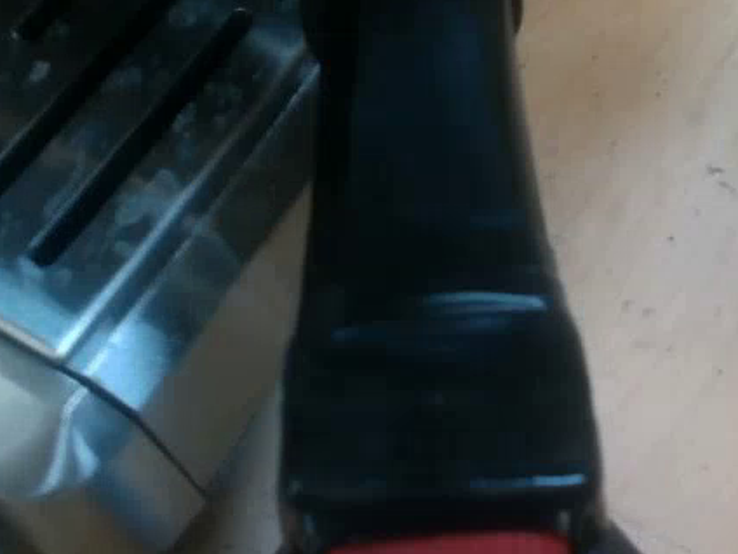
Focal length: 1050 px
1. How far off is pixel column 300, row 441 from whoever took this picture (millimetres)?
Roughly 82 mm.
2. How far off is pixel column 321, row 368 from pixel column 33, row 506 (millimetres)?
About 107 mm apart.
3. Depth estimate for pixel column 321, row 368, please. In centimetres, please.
8.5 cm or so.
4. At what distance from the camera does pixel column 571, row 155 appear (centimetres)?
I'd estimate 27.0 cm.
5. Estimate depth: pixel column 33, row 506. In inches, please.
Depth: 6.8 in.
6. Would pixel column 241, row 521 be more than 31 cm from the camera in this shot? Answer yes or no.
No
